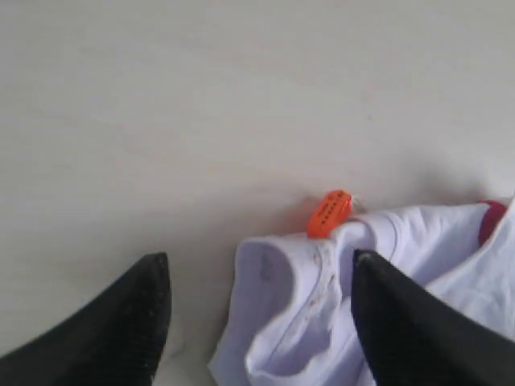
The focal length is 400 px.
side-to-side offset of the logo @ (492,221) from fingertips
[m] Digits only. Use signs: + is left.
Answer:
-0.167
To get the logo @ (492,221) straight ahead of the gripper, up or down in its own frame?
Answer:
down
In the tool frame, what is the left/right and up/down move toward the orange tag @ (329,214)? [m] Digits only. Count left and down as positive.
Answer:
[-0.039, 0.027]
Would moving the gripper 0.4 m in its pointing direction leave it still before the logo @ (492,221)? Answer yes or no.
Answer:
No
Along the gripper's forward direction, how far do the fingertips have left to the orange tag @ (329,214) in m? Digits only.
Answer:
0.099
